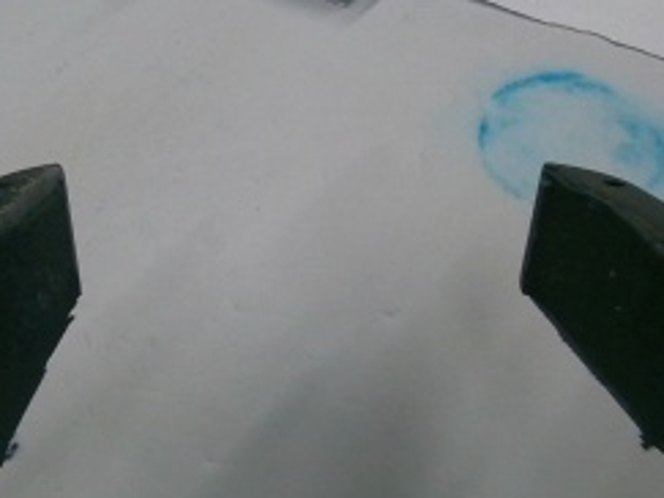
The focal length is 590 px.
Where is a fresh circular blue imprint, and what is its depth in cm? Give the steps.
Pixel: (558, 119)
Edges: (479, 141), (655, 122)
Apparent span = sqrt((655 - 479)**2 + (141 - 122)**2) = 177 px
Actual span ~ 4.4 cm
Distance = focal length * actual span / apparent span = 590 * 4.4 / 177 = 14.7 cm
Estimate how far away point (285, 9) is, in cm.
20.8
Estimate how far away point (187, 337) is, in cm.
14.1
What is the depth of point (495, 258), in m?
0.138
